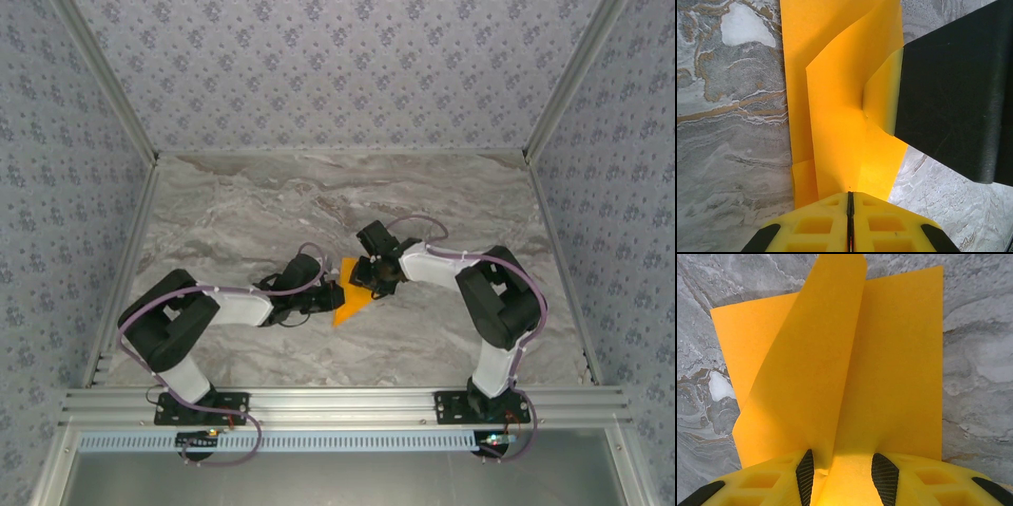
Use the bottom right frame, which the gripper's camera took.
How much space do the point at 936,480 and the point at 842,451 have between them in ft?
0.131

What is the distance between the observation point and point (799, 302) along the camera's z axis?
0.253 ft

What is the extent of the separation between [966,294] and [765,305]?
0.237ft

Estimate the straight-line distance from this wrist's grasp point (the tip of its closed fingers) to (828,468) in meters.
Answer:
0.012

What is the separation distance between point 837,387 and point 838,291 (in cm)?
3.5

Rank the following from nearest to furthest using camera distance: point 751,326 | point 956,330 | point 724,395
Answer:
1. point 956,330
2. point 751,326
3. point 724,395

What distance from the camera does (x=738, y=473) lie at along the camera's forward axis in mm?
70

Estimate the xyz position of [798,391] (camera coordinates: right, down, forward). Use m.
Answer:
(-0.021, 0.005, 0.089)

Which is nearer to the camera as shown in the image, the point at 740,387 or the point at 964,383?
the point at 964,383

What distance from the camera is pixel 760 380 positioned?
0.094m

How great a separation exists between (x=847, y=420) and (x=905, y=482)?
1.28 inches

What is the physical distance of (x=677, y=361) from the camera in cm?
11.4

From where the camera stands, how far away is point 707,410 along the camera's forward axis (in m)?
0.119

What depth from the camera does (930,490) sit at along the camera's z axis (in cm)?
5.8

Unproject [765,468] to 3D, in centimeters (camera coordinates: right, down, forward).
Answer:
(-2.8, 3.1, 7.2)

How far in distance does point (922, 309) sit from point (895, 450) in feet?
0.180

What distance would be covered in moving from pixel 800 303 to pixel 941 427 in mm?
70

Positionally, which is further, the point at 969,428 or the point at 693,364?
the point at 693,364

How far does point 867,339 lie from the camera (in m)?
0.074

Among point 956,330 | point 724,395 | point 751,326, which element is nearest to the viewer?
point 956,330

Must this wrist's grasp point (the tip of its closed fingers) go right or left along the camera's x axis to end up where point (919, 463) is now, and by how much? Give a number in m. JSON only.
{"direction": "right", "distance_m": 0.025}

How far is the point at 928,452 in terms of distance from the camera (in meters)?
0.080

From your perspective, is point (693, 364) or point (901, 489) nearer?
point (901, 489)

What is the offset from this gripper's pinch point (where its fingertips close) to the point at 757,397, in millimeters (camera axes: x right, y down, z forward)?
(-43, -27, 4)

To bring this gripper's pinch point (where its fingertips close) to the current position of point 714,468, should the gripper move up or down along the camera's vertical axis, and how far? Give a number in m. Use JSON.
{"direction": "down", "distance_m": 0.023}

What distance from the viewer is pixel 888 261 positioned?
6.4 centimetres

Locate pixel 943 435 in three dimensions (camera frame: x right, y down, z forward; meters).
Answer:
(0.037, 0.021, 0.076)
